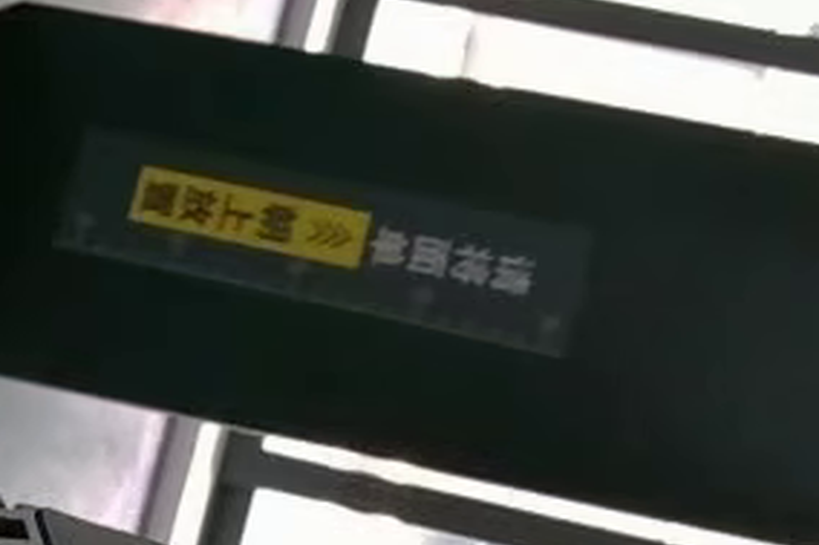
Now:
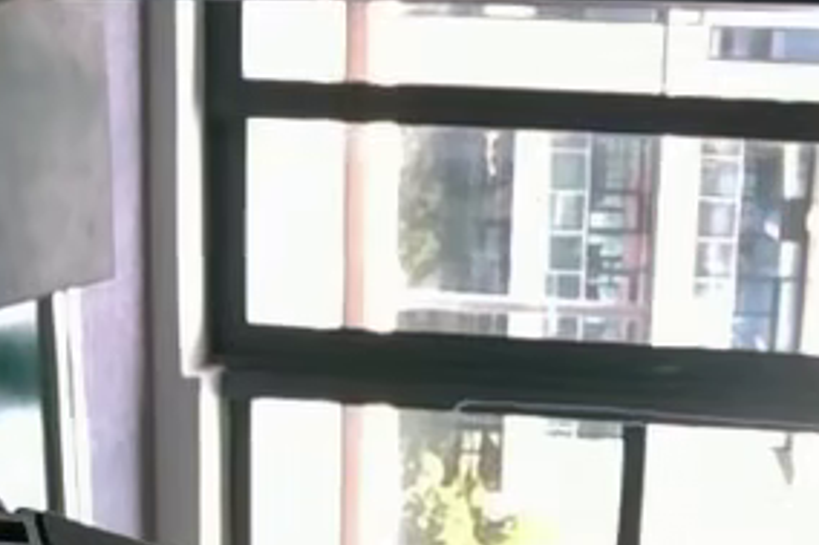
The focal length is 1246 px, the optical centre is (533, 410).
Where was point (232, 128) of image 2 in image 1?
[239, 493]
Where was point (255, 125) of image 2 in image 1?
[262, 494]
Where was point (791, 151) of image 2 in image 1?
out of view
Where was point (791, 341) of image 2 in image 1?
out of view
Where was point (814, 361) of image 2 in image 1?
out of view
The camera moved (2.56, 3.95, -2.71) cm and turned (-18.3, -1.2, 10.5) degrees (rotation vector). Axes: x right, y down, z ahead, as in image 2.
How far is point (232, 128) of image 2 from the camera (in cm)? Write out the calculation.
Match in image 1: (239, 493)
Lens distortion: small
Without the rotation = (239, 493) rotated by (18.3, 1.2, -10.5) degrees = (243, 143)
Shift in y = 143 − 128 = 15 px
Pixels from centre = 143 − 410 = -267 px
Depth = (focal length × move down − pixels from centre × move ahead) ÷ shift = (1246 × 3.95 − (-267) × (-2.71)) ÷ 15 = (4921.7 − 723.57) ÷ 15 = 4198.13 ÷ 15 = 279.9 cm
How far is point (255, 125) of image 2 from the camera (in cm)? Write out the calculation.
Match in image 1: (262, 494)
Lens distortion: small
Without the rotation = (262, 494) rotated by (18.3, 1.2, -10.5) degrees = (266, 140)
Shift in y = 140 − 125 = 15 px
Pixels from centre = 140 − 410 = -270 px
Depth = (focal length × move down − pixels from centre × move ahead) ÷ shift = (1246 × 3.95 − (-270) × (-2.71)) ÷ 15 = (4921.7 − 731.7) ÷ 15 = 4190 ÷ 15 = 279.3 cm
